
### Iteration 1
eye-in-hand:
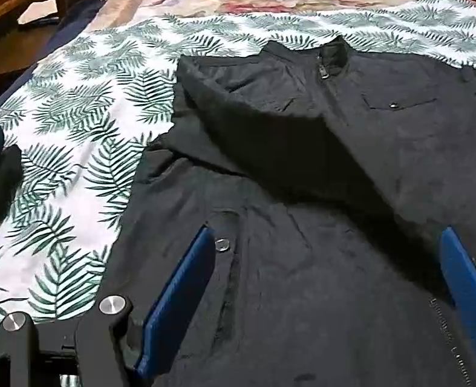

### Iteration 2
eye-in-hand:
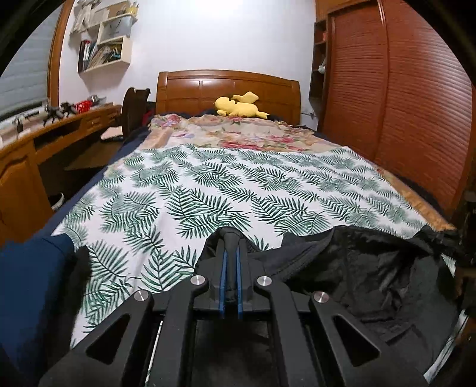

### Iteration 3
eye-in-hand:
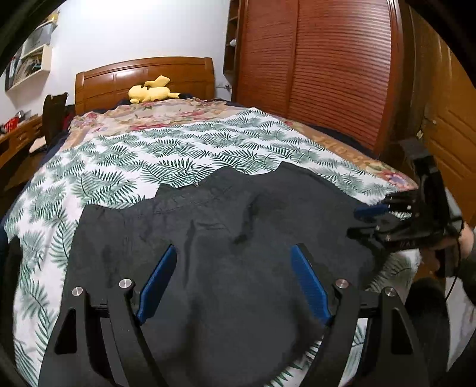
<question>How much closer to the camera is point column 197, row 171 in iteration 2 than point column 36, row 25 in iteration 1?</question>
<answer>73.5 centimeters.</answer>
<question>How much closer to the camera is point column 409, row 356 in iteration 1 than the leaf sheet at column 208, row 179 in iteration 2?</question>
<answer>31.6 centimeters.</answer>
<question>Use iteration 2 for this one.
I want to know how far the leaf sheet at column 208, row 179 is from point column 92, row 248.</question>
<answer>~36.0 centimeters.</answer>
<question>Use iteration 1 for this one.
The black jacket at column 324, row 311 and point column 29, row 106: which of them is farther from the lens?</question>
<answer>Point column 29, row 106.</answer>
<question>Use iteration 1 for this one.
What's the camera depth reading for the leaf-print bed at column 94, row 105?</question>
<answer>~55.7 centimeters.</answer>
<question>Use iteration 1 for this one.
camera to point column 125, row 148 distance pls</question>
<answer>~45.9 centimeters.</answer>
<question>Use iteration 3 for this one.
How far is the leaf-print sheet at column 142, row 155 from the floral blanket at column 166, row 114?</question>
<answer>~74.9 centimeters.</answer>
